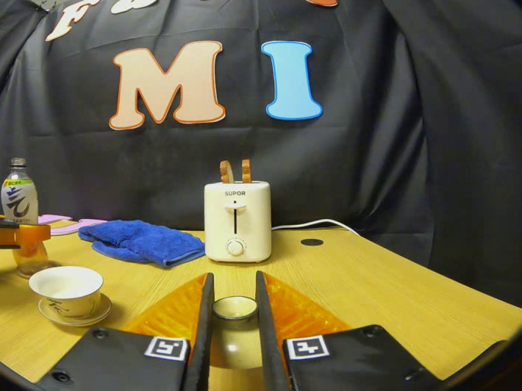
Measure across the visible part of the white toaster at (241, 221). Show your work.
True size: about 12.9 cm
Edge pixels: (204, 223), (271, 221)
Size in the image = sqrt((271 - 204)^2 + (223 - 221)^2) = 67 px
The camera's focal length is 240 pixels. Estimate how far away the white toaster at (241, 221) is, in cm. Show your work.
Depth = focal length * true size / size in the image = 240 * 12.9 / 67 = 46.2 cm
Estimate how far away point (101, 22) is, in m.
0.70
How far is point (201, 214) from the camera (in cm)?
72.9
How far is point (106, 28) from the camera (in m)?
0.70
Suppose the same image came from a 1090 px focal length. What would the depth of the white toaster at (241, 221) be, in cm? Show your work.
Depth = focal length * true size / size in the image = 1090 * 12.9 / 67 = 209.9 cm
